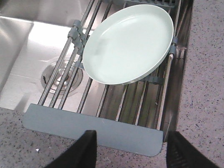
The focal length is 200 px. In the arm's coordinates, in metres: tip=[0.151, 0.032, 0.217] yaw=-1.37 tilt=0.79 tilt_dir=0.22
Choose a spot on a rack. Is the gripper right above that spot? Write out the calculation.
Rack: pixel (108, 133)
Spot straight below the gripper: (134, 166)
Gap right in the picture: about -0.034 m
Gap up in the picture: about 0.042 m
Picture right, in the arm's axes = (cos(yaw), sin(yaw)) = (cos(-1.37), sin(-1.37)) = (0.199, -0.980)
Picture up, in the arm's axes = (-sin(yaw), cos(yaw)) = (0.980, 0.199)
Move = gap right * picture right + gap up * picture up = -0.034 * (0.199, -0.980) + 0.042 * (0.980, 0.199) = (0.034, 0.042) m
Goal = tip + move = (0.151, 0.032) + (0.034, 0.042) = (0.185, 0.074) m
Length of the move = sqrt(0.034^2 + 0.042^2) = 0.054 m
Lined up (within 0.02 m)? 0.054 >= 0.02, so no
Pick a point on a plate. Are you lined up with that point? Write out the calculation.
Plate: pixel (128, 42)
Spot straight below the gripper: (134, 166)
Gap right in the picture: about -0.015 m
Gap up in the picture: about 0.244 m
Picture right, in the arm's axes = (cos(yaw), sin(yaw)) = (cos(-1.37), sin(-1.37)) = (0.199, -0.980)
Picture up, in the arm's axes = (-sin(yaw), cos(yaw)) = (0.980, 0.199)
Move = gap right * picture right + gap up * picture up = -0.015 * (0.199, -0.980) + 0.244 * (0.980, 0.199) = (0.236, 0.063) m
Goal = tip + move = (0.151, 0.032) + (0.236, 0.063) = (0.387, 0.095) m
Length of the move = sqrt(0.236^2 + 0.063^2) = 0.244 m
Lined up (within 0.02 m)? 0.244 >= 0.02, so no
